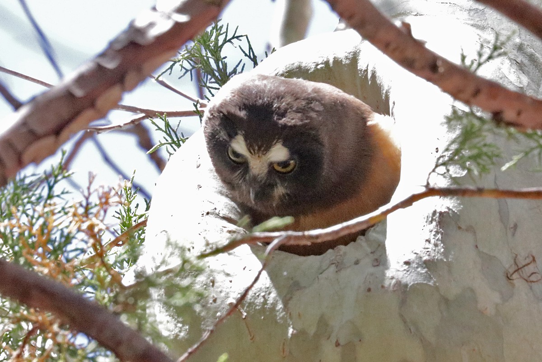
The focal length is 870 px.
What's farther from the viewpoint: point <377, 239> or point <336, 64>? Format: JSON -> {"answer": "point <336, 64>"}
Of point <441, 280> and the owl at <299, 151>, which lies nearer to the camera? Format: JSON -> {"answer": "point <441, 280>"}
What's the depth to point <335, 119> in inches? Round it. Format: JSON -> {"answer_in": 20}
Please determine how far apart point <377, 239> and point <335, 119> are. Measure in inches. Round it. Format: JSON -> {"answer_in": 4}
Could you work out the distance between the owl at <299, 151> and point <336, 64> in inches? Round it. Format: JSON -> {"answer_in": 3}
